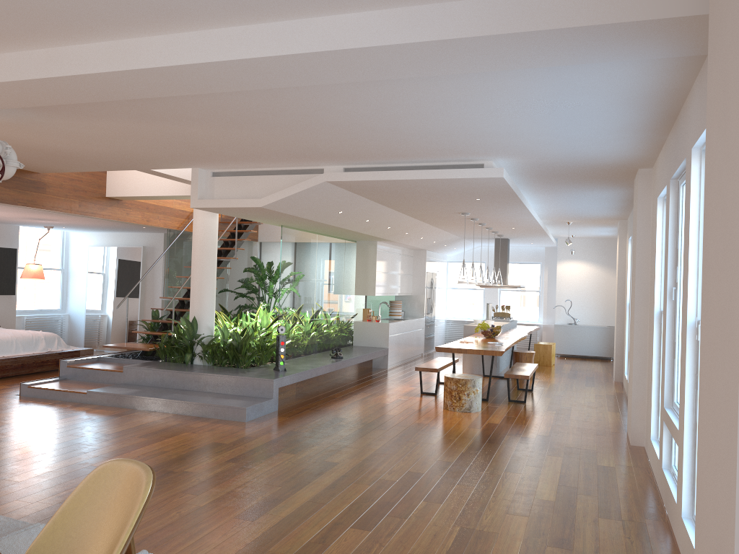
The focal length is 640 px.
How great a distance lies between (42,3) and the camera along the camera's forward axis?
312cm

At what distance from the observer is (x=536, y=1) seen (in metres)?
2.82

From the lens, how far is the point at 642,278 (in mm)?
6244

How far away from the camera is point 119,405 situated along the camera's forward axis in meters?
7.23

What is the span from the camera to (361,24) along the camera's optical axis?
3.09 metres

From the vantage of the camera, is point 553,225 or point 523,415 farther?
point 553,225

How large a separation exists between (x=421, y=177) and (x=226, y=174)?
2299mm

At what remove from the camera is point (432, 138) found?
5270 millimetres

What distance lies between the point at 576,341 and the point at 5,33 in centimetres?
1289

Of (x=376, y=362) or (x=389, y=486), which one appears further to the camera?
(x=376, y=362)

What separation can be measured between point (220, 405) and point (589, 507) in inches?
154

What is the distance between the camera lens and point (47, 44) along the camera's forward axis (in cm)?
367

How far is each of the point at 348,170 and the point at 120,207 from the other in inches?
163

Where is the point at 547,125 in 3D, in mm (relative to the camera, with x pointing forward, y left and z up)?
(4733, -1316, 1123)

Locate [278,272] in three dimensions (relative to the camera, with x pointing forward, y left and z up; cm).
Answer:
(1147, 162, 8)

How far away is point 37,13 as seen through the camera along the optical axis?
324cm

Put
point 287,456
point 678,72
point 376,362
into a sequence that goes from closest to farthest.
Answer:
point 678,72, point 287,456, point 376,362

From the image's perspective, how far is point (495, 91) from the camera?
3.98 metres

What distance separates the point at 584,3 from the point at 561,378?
351 inches

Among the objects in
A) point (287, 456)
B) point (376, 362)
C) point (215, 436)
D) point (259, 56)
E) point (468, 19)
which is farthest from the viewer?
point (376, 362)

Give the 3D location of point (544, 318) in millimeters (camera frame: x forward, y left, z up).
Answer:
(15320, -4189, -993)

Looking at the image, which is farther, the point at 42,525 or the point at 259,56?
the point at 42,525

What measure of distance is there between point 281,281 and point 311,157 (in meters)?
2.94
